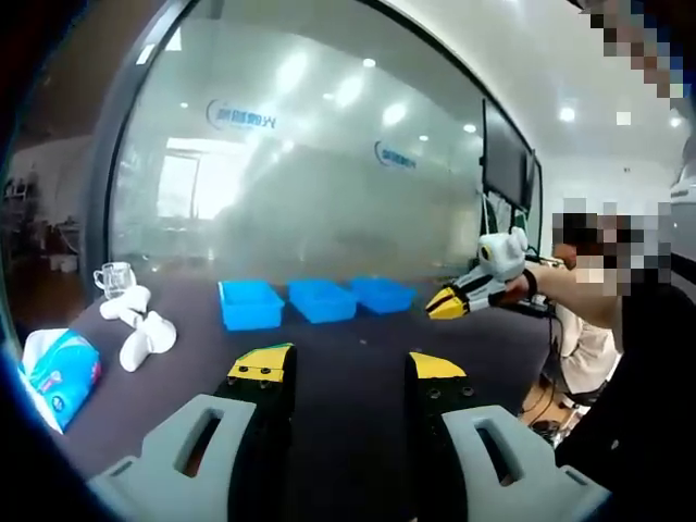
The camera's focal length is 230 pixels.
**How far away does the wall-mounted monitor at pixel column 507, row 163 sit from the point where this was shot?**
803 millimeters

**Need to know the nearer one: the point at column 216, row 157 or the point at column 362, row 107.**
The point at column 216, row 157

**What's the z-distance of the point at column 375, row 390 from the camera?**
264 millimeters

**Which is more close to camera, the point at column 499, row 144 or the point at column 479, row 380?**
The point at column 479, row 380

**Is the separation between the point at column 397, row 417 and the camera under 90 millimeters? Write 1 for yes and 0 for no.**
0

